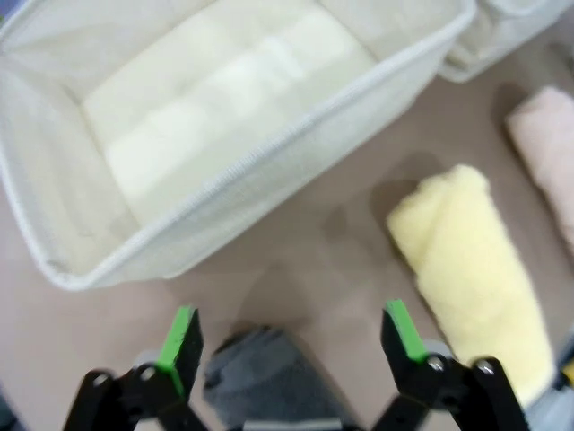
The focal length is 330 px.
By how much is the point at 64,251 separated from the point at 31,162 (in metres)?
0.068

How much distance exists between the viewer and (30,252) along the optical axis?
269 millimetres

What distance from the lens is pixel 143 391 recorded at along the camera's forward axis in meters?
0.085

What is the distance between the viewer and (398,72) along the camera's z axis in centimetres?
13.6

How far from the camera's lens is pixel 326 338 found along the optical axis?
0.857 ft

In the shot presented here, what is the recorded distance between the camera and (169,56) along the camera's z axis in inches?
10.82

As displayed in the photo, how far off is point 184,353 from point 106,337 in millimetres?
209

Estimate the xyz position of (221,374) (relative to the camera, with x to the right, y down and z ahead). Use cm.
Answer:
(-4.3, 10.3, 20.0)

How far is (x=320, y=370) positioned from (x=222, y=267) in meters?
0.122

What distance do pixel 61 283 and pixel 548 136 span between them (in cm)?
36.1

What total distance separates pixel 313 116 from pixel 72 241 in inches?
6.01

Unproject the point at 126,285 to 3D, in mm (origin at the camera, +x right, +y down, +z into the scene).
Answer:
(-144, 58, 266)

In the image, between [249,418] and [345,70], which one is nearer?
[249,418]

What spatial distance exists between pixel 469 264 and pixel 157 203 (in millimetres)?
250

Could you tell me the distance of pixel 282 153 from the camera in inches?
5.61

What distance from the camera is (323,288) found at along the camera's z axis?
0.865ft

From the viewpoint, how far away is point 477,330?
0.206 m

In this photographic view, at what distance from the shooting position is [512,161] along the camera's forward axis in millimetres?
268

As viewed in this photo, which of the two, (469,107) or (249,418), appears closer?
(249,418)

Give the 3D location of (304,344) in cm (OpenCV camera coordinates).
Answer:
(1.5, 10.4, 26.1)

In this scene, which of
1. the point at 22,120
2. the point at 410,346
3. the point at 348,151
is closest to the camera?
the point at 410,346

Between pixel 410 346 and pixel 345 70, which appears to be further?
pixel 345 70

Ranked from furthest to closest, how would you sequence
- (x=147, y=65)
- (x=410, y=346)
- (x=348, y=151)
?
(x=147, y=65), (x=348, y=151), (x=410, y=346)
